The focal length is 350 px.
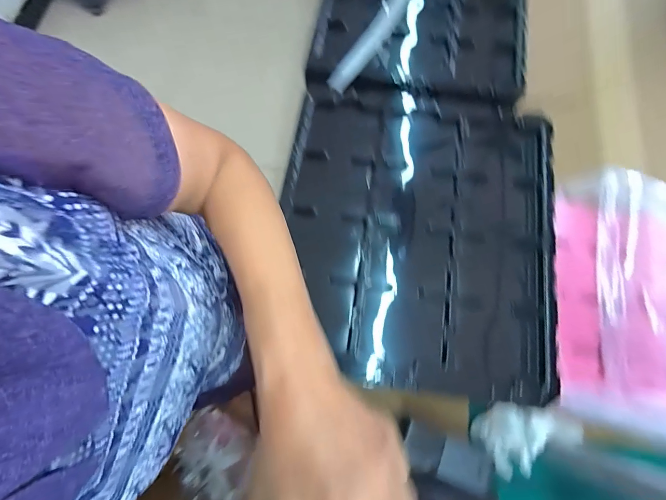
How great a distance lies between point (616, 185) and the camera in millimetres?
559

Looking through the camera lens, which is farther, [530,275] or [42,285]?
[530,275]

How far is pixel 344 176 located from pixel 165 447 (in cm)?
34.1

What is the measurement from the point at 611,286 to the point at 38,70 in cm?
70.7

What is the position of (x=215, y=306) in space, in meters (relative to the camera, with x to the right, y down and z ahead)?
(-0.099, 0.048, 0.293)

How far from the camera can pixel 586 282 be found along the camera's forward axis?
0.561 metres

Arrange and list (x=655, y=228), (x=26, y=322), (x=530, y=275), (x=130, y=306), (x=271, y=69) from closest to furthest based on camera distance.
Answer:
(x=26, y=322)
(x=130, y=306)
(x=530, y=275)
(x=655, y=228)
(x=271, y=69)

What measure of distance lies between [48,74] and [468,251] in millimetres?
403

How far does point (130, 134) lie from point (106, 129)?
1.4cm

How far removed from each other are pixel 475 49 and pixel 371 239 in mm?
380

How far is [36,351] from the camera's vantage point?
0.160 metres

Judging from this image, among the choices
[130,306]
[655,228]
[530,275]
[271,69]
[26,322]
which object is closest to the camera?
[26,322]

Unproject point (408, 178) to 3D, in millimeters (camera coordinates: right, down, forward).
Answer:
(96, -92, 447)

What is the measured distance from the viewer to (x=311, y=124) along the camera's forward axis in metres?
0.467

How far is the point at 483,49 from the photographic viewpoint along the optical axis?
0.555 meters

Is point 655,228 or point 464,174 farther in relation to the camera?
point 655,228

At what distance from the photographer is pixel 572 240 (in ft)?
1.872

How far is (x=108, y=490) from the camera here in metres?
0.242

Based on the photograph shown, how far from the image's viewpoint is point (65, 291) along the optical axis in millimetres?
176

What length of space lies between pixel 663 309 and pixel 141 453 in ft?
2.335

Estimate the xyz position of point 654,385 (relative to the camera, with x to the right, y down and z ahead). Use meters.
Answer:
(0.453, 0.190, 0.492)

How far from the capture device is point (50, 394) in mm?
175

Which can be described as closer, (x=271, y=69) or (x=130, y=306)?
(x=130, y=306)
